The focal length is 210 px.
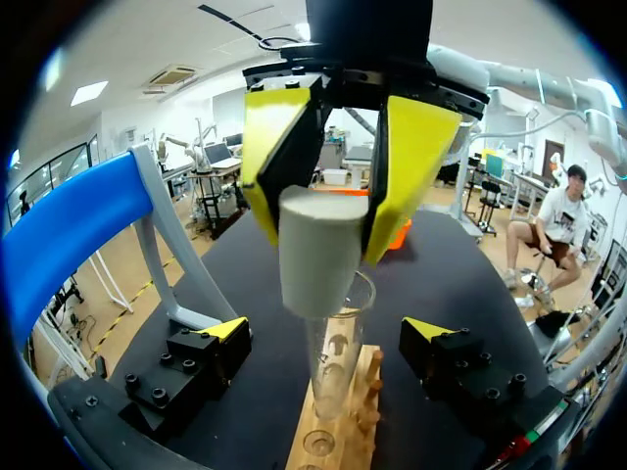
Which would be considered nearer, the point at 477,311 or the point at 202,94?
the point at 477,311

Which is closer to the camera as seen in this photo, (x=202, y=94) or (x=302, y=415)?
(x=302, y=415)

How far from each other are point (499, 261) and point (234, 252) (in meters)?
2.280

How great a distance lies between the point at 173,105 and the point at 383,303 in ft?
19.925

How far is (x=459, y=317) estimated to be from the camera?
0.270 m

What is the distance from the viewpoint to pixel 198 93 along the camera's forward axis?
3.462 m

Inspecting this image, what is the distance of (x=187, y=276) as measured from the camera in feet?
1.220

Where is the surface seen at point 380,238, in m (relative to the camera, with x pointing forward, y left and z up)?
(0.065, -0.018, 0.002)

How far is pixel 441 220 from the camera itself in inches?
22.49

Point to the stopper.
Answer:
[319,251]

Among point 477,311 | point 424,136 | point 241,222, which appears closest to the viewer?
point 424,136

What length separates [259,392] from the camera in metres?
0.193

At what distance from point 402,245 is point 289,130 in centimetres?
44.1

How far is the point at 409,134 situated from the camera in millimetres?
62

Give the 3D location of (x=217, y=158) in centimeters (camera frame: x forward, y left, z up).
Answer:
(188.1, 112.4, 92.7)

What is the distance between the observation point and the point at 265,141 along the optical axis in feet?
0.213

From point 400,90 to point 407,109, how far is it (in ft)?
0.052

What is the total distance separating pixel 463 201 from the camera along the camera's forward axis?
2939 millimetres

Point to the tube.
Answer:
(333, 352)
